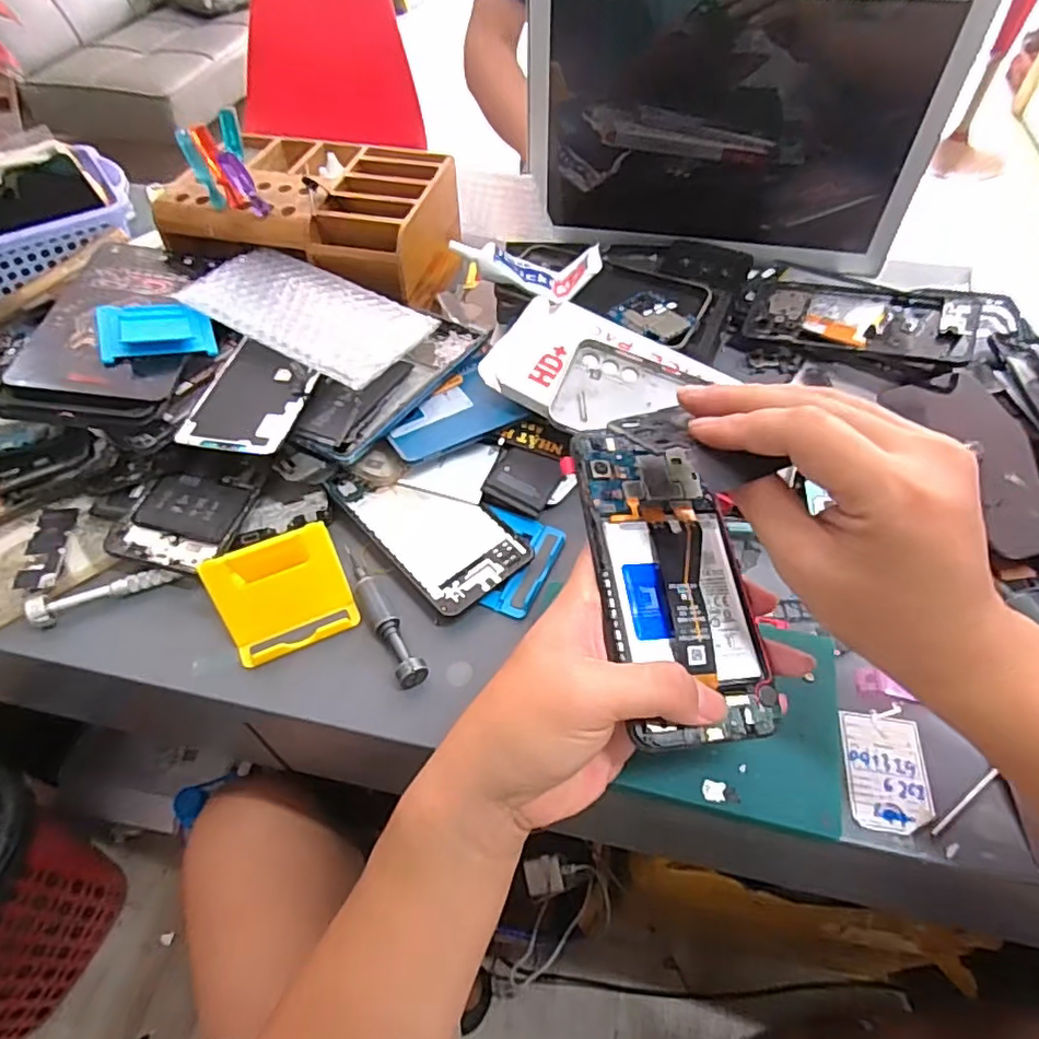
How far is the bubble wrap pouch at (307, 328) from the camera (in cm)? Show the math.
Edges: (175, 295), (438, 323)
Physical size parallel to the image plane ≈ 19.2 cm
Size in pixels = sqrt((438 - 175)^2 + (323 - 295)^2) = 264 px
Focal length ≈ 650 px
Depth = focal length * physical size / size in pixels = 650 * 19.2 / 264 = 47.3 cm
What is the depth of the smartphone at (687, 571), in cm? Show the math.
Edges: (610, 430), (675, 749)
Physical size parallel to the image plane ≈ 15.7 cm
Size in pixels = sqrt((675 - 610)^2 + (749 - 430)^2) = 326 px
Depth = focal length * physical size / size in pixels = 650 * 15.7 / 326 = 31.3 cm
